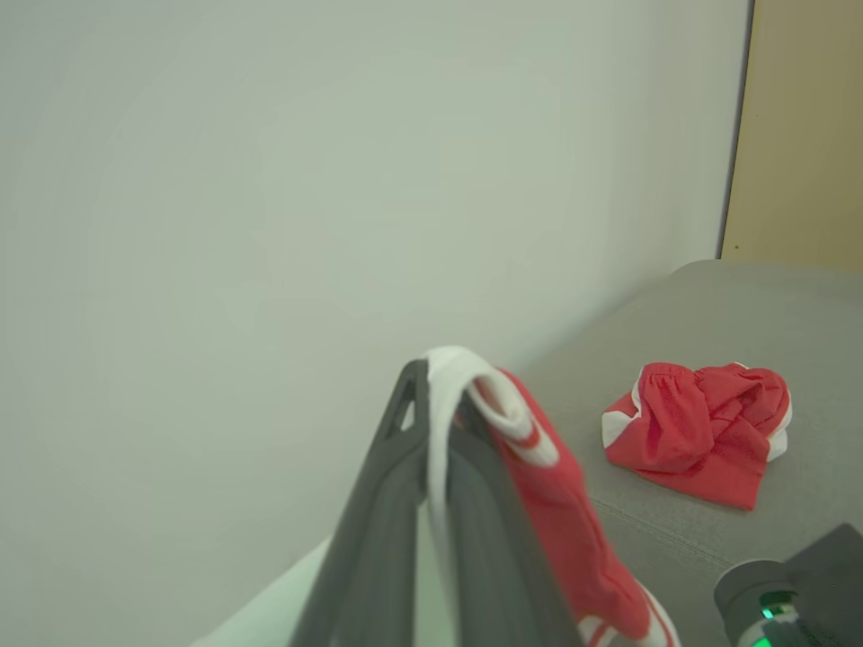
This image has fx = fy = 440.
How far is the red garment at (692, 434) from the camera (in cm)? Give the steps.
Actual size ≈ 12.7 cm
Edges: (679, 491), (708, 367)
Size in pixels = √((708 − 679)² + (491 − 367)²) = 127 px
Depth = focal length × actual size / size in pixels = 440 × 12.7 / 127 = 44.0 cm
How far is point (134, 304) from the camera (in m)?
0.375
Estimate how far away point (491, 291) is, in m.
0.729
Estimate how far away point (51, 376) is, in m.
0.343
